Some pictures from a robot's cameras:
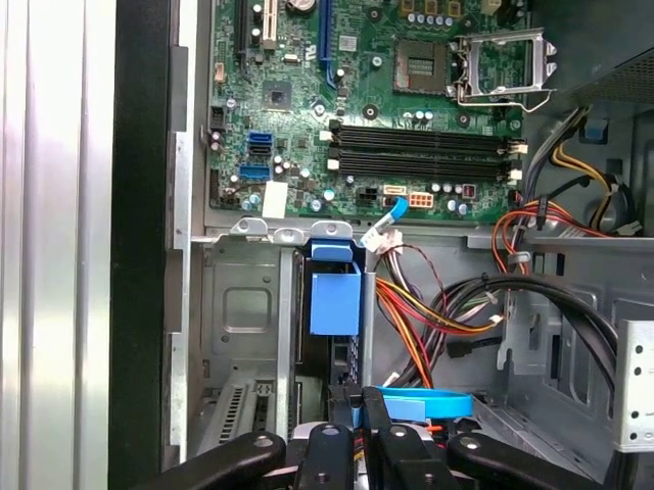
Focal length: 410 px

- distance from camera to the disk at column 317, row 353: 17.5 cm
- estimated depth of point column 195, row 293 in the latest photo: 29.3 cm
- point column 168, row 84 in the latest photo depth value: 14.7 cm
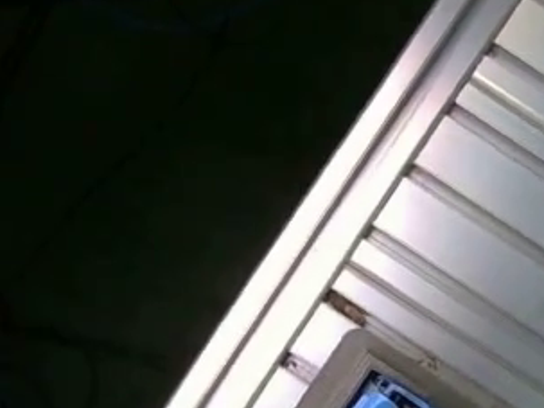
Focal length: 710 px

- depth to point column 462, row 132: 38.0 cm
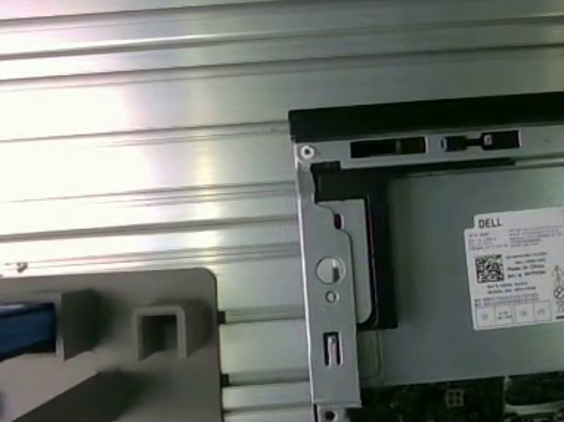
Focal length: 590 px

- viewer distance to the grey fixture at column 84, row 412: 32.2 cm
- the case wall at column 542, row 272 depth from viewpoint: 20.8 cm
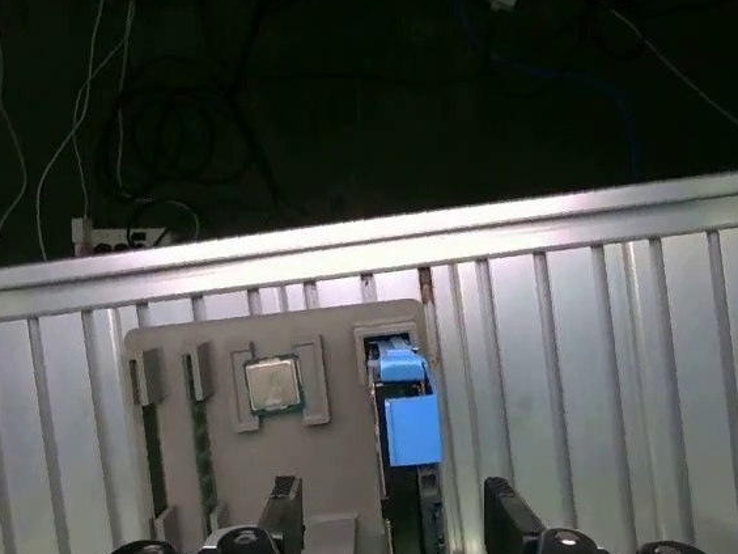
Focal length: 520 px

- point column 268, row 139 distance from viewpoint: 117.9 cm
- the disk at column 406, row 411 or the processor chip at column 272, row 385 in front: the disk
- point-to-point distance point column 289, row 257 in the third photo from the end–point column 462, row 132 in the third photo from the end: 11.4 cm
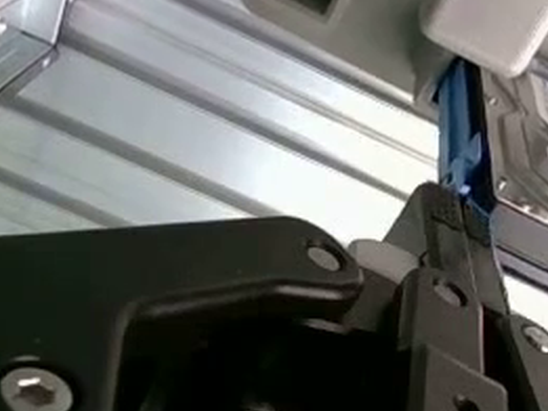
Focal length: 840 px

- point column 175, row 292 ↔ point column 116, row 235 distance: 1.1 cm
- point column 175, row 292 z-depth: 9.5 cm
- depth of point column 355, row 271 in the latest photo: 11.7 cm
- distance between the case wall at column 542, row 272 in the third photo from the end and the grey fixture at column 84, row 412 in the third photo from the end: 24.7 cm
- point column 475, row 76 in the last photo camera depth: 29.2 cm
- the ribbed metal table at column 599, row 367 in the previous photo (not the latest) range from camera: 35.4 cm
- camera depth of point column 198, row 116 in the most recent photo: 38.5 cm
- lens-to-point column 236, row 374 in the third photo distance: 37.2 cm
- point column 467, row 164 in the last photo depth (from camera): 22.8 cm
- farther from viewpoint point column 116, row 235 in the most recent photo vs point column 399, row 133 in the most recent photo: point column 399, row 133 in the most recent photo
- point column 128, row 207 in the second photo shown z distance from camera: 123.1 cm
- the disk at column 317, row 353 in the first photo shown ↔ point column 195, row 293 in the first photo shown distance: 14.9 cm
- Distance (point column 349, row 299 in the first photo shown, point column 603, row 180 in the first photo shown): 22.3 cm
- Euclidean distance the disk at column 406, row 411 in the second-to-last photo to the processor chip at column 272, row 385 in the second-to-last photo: 15.9 cm
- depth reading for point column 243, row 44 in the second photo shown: 126.7 cm
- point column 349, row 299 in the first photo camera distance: 17.2 cm
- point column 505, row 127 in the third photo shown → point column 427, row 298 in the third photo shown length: 6.8 cm
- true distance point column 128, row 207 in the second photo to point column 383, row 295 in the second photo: 91.1 cm
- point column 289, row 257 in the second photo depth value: 37.5 cm
